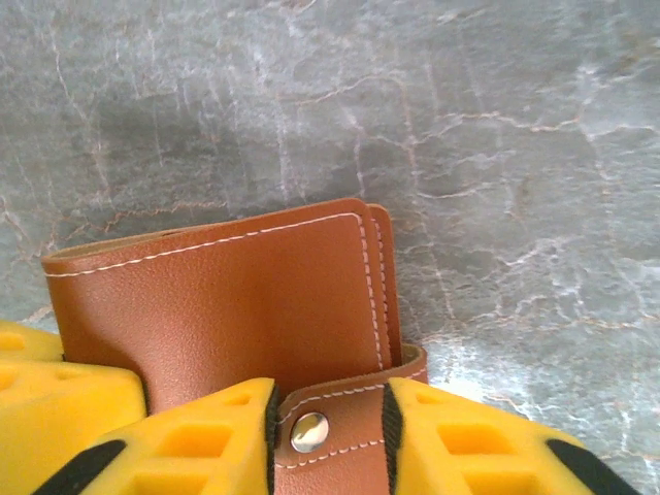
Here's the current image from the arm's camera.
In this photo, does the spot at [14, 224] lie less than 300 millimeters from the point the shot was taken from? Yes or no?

yes

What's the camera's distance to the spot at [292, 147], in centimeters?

about 11.1 centimeters

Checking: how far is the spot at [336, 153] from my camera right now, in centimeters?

about 10.9 centimeters

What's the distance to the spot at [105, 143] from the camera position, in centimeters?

about 12.0 centimeters

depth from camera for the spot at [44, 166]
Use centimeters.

about 12.5 centimeters

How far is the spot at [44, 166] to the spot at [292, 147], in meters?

about 0.080 meters

